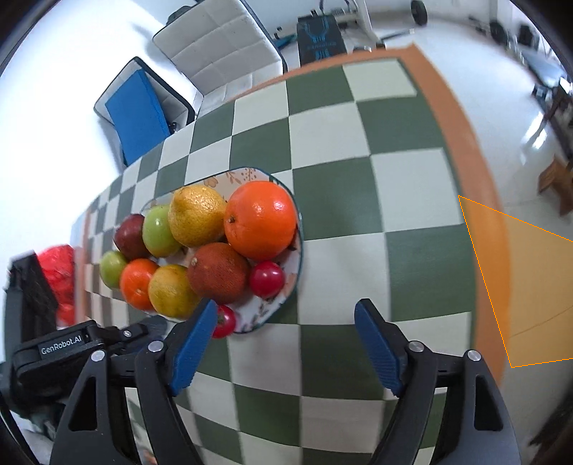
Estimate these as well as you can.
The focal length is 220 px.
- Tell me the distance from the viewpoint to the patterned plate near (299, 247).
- 6.6 inches
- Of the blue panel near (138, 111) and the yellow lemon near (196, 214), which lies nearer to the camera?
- the yellow lemon
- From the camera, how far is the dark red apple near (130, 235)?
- 8.6 inches
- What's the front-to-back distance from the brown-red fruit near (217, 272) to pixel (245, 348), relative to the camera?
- 1.7 inches
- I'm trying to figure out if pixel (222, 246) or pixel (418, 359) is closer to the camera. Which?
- pixel (418, 359)
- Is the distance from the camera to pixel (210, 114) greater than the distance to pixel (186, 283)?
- yes
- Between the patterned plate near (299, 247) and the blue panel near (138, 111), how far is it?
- 38.6 inches
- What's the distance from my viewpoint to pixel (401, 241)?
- 6.4 inches
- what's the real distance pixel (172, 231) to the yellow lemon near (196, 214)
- 1.3 inches
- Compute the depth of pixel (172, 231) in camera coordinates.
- 7.3 inches
